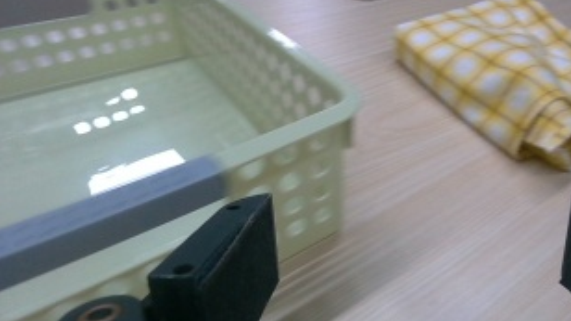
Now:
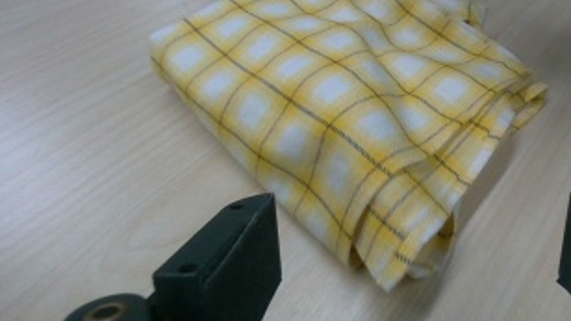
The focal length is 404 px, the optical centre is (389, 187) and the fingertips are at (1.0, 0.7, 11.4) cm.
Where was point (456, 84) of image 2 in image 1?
out of view
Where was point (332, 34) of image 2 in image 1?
[515, 36]
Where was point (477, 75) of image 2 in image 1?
out of view
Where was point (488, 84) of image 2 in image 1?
out of view
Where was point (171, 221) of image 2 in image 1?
[402, 121]
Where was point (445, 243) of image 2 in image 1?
out of view
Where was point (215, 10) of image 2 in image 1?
[437, 17]
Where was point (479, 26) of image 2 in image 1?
out of view
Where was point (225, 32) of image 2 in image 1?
[445, 28]
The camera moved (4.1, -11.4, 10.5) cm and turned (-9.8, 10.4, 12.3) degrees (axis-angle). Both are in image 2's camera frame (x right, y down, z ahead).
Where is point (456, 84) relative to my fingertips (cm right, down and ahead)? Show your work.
In image 1: out of view, so can't triangulate
Depth by eye ≈ 21.0 cm
Right of the camera = (x - centre x) * depth / focal length = (456 - 389) * 21.0 / 404 = 3.5 cm
Down from the camera = (y - centre y) * depth / focal length = (84 - 187) * 21.0 / 404 = -5.4 cm
Offset = (right, down, depth) - fingertips = (3.5, -5.4, 21.0) - (1.0, 0.7, 11.4) = (2.5, -6.1, 9.6) cm
If I closed now, would that point be between the fingertips? no
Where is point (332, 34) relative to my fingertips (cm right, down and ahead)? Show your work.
In image 1: (515, 36)
Lens distortion: small
With the camera's turn undone = (515, 36) rotated by (9.8, -10.4, -12.3) degrees = (402, -59)
Parallax in y = -59 - 34 = -93 px
Pixels from centre = -59 - 187 = -246 px
Depth = (focal length * move down - pixels from centre * move ahead) / parallax = (404 * (-11.4) - (-246) * 10.5) / (-93) = (-4605.6 - (-2583)) / (-93) = -2022.6 / (-93) = 21.7 cm
Right of the camera = (x - centre x) * depth / focal length = (332 - 389) * 21.7 / 404 = -3.1 cm
Down from the camera = (y - centre y) * depth / focal length = (34 - 187) * 21.7 / 404 = -8.2 cm
Offset = (right, down, depth) - fingertips = (-3.1, -8.2, 21.7) - (1.0, 0.7, 11.4) = (-4.1, -8.9, 10.3) cm
If I closed now, would that point be between the fingertips? no
